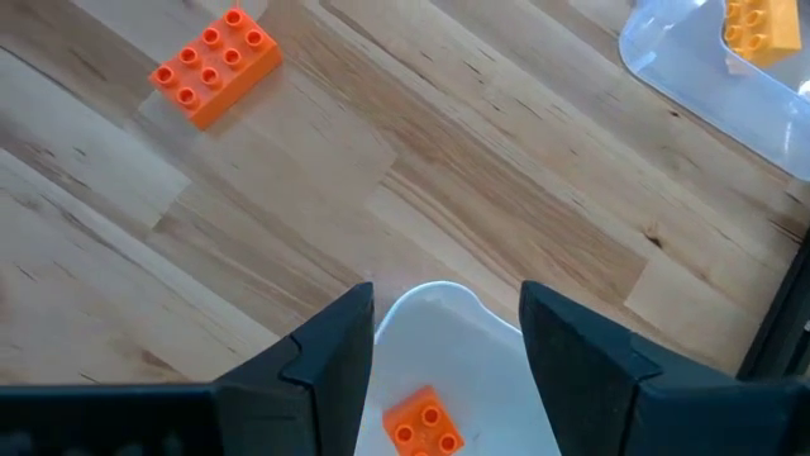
1. Operator check: the orange block at (x=206, y=77) left or right of TCP?
Left.
2. For the fingertips to meet the yellow-orange block at (x=761, y=33), what sideways, vertical and forward/back shift is required, in inches?
Right by 8.2in, up by 3.2in, forward by 7.5in.
3. Tell me the distance from the camera to the orange block at (x=206, y=77). In inches, please.
About 8.7in.
